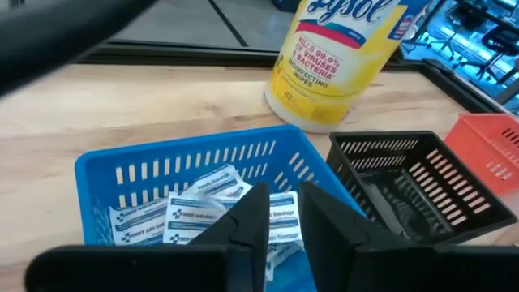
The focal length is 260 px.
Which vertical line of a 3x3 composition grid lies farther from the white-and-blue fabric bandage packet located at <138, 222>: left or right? right
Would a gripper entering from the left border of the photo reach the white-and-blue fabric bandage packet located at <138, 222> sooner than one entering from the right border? yes
